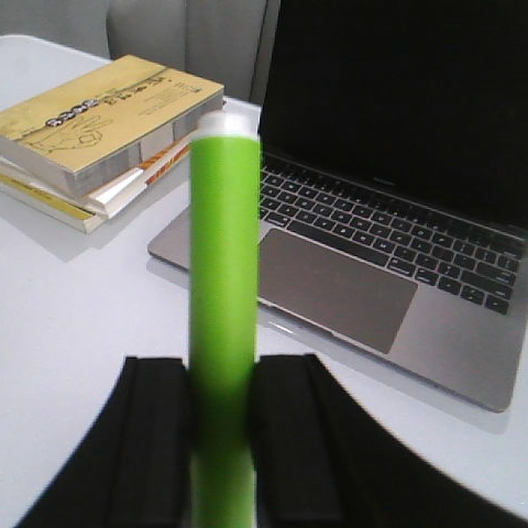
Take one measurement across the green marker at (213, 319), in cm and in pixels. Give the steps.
Actual size ≈ 1.3 cm
Opposite edges: (189, 319), (255, 319)
Size in the image = 255 - 189 = 66 px
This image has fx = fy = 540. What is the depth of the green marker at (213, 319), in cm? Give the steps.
Distance = focal length · actual size / size in the image = 540 · 1.3 / 66 = 10.6 cm
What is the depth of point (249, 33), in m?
0.95
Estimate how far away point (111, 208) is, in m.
0.50
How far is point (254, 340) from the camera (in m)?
0.11
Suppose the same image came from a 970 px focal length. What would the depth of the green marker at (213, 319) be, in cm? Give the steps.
Distance = focal length · actual size / size in the image = 970 · 1.3 / 66 = 19.1 cm
